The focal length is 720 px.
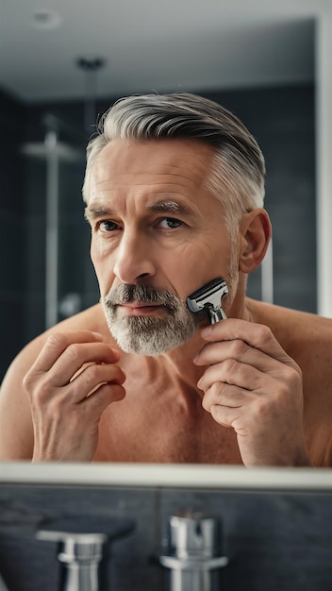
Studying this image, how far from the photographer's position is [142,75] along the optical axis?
2.25 feet

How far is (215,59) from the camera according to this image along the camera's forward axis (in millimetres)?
696

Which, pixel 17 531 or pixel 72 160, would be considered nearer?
pixel 17 531

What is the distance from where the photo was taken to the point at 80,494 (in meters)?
0.58

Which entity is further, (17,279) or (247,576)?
(17,279)

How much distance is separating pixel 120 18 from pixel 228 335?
0.34m

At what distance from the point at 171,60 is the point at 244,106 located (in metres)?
0.09

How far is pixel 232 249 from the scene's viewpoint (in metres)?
0.66

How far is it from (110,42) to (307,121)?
0.22 meters

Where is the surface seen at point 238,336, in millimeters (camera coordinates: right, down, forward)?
(64, 36, 637)

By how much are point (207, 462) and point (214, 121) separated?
31 cm

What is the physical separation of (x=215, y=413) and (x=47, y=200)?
0.27 meters

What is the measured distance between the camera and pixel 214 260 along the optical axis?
65 centimetres

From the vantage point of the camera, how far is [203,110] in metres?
0.66

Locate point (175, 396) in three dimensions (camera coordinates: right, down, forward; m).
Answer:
(0.01, 0.10, 0.69)

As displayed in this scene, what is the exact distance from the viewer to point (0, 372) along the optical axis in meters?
0.72

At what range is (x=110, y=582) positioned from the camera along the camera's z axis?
572 mm

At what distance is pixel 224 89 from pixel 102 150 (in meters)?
0.13

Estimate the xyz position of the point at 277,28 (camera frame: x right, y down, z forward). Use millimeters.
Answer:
(108, -256, 692)

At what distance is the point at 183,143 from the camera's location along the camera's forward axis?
2.10 feet
